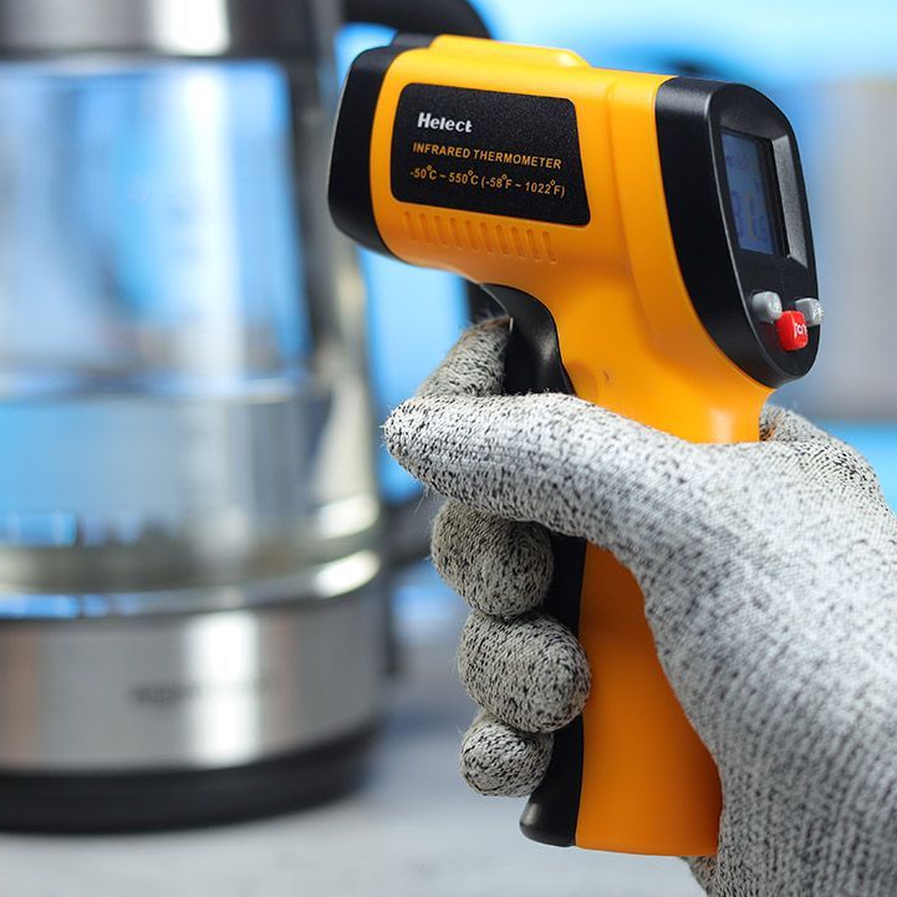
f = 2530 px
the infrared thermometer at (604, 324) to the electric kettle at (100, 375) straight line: 7.5 inches.
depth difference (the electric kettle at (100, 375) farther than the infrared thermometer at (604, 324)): 5.6 inches.
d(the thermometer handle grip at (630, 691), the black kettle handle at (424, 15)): 8.2 inches.
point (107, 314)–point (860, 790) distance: 10.3 inches.
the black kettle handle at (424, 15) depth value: 25.5 inches.
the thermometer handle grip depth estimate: 20.2 inches.
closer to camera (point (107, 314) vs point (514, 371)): Point (514, 371).
